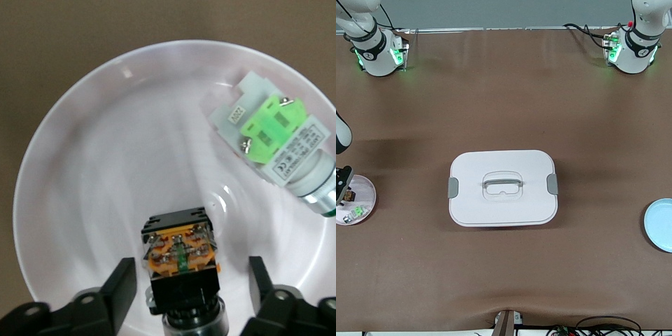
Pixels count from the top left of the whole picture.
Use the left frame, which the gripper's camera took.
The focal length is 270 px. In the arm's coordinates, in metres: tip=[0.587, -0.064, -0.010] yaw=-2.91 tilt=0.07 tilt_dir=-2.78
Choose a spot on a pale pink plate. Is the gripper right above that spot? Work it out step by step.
Pale pink plate: pixel (90, 162)
Going straight down, the gripper lands at: (191, 267)
Gap right in the image ≈ -0.054 m
Gap up in the image ≈ 0.066 m
Image right, in the arm's axes = (cos(yaw), sin(yaw)) = (cos(-2.91), sin(-2.91)) = (-0.973, -0.230)
Image up, in the arm's axes = (-sin(yaw), cos(yaw)) = (0.230, -0.973)
Move = gap right * image right + gap up * image up = -0.054 * (-0.973, -0.230) + 0.066 * (0.230, -0.973) = (0.068, -0.052) m
New position = tip + move = (0.587, -0.064) + (0.068, -0.052) = (0.655, -0.116) m
Distance to move = sqrt(0.068^2 + (-0.052)^2) = 0.086 m
Lined up (within 0.02 m)? 0.086 >= 0.02, so no
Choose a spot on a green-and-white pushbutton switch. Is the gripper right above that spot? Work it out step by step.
Green-and-white pushbutton switch: pixel (281, 147)
Going straight down, the gripper lands at: (191, 267)
Gap right in the image ≈ 0.043 m
Gap up in the image ≈ 0.073 m
Image right, in the arm's axes = (cos(yaw), sin(yaw)) = (cos(-2.91), sin(-2.91)) = (-0.973, -0.230)
Image up, in the arm's axes = (-sin(yaw), cos(yaw)) = (0.230, -0.973)
Move = gap right * image right + gap up * image up = 0.043 * (-0.973, -0.230) + 0.073 * (0.230, -0.973) = (-0.025, -0.081) m
New position = tip + move = (0.587, -0.064) + (-0.025, -0.081) = (0.562, -0.145) m
Distance to move = sqrt((-0.025)^2 + (-0.081)^2) = 0.085 m
Lined up (within 0.02 m)? 0.085 >= 0.02, so no
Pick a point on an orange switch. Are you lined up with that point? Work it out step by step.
Orange switch: pixel (181, 263)
Going straight down, the gripper lands at: (191, 267)
Gap right in the image ≈ -0.005 m
Gap up in the image ≈ 0.020 m
Image right, in the arm's axes = (cos(yaw), sin(yaw)) = (cos(-2.91), sin(-2.91)) = (-0.973, -0.230)
Image up, in the arm's axes = (-sin(yaw), cos(yaw)) = (0.230, -0.973)
Move = gap right * image right + gap up * image up = -0.005 * (-0.973, -0.230) + 0.020 * (0.230, -0.973) = (0.009, -0.018) m
New position = tip + move = (0.587, -0.064) + (0.009, -0.018) = (0.596, -0.082) m
Distance to move = sqrt(0.009^2 + (-0.018)^2) = 0.02012 m
Lined up (within 0.02 m)? 0.02012 >= 0.02, so no
